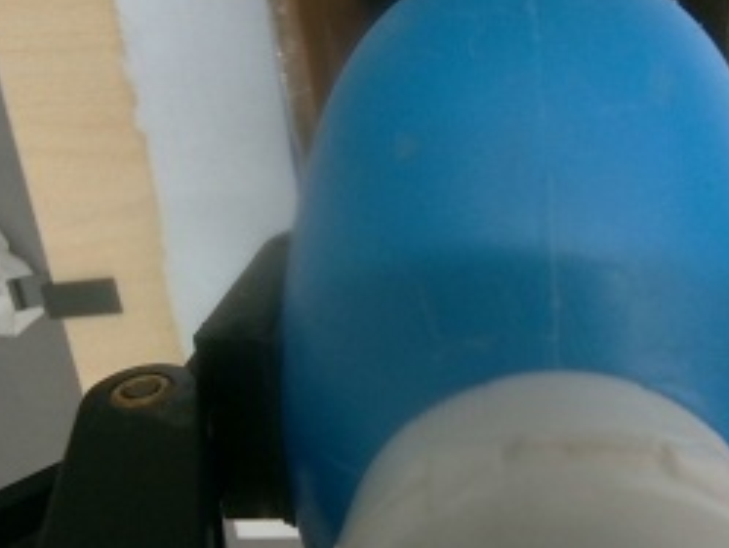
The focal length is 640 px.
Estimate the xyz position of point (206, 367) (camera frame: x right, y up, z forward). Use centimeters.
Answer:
(-1.9, -1.1, 7.9)

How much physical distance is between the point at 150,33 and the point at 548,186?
0.29 m

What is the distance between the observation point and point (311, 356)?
0.243 ft

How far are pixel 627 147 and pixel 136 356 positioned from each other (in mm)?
358

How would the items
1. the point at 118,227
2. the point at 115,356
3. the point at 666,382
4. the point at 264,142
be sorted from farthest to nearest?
the point at 115,356, the point at 118,227, the point at 264,142, the point at 666,382

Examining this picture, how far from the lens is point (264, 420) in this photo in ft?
0.26

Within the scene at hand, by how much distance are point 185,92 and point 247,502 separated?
0.878 ft

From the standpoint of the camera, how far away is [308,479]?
0.07 m

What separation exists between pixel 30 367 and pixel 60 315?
3.004 ft

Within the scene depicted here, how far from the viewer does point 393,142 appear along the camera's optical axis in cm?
7.3

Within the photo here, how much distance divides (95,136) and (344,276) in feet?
1.02

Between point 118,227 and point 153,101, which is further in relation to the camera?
point 118,227

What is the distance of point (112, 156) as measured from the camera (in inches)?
13.50

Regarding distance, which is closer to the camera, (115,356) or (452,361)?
(452,361)

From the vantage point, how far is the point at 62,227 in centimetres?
36.4

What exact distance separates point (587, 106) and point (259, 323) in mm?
47

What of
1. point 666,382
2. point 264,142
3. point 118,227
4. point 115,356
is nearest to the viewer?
point 666,382

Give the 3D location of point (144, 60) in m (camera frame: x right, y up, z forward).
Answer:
(-0.104, 0.103, 0.313)

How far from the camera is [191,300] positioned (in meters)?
0.35

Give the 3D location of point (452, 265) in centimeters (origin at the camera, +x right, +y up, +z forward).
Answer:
(0.9, 0.1, 6.7)

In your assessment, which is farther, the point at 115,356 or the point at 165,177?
the point at 115,356

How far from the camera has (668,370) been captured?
6.3 cm

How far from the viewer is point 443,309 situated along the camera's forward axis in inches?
2.61
